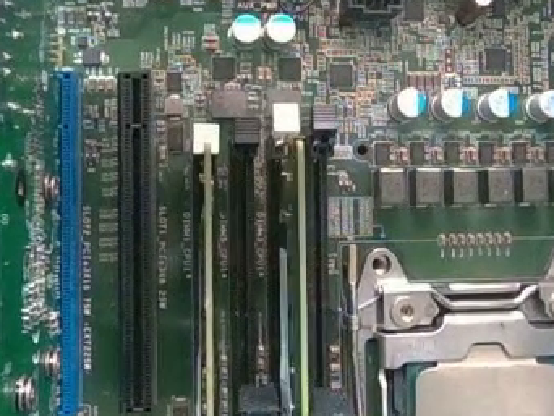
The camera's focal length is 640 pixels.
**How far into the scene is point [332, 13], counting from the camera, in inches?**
approx. 7.2 in

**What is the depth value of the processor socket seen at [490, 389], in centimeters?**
approx. 18.1 cm

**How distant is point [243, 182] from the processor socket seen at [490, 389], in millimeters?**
approx. 88 mm

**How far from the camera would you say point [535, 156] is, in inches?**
approx. 7.5 in

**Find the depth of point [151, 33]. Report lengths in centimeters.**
approx. 17.6 cm

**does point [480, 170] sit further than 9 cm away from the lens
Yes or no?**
yes

